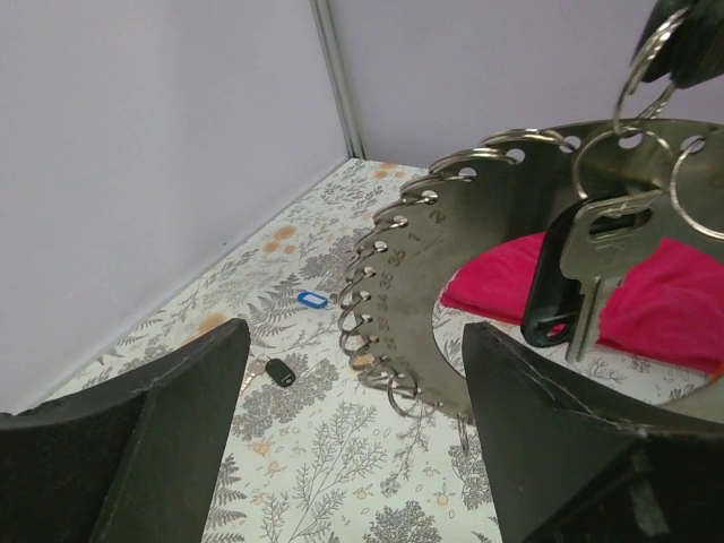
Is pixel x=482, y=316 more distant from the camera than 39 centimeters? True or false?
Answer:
True
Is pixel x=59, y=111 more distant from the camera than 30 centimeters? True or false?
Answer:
True
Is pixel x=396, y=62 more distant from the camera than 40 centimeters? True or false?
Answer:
True
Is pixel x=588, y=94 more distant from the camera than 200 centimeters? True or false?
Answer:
False
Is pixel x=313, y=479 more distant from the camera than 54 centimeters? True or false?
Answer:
False
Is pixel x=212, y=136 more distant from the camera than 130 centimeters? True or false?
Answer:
False
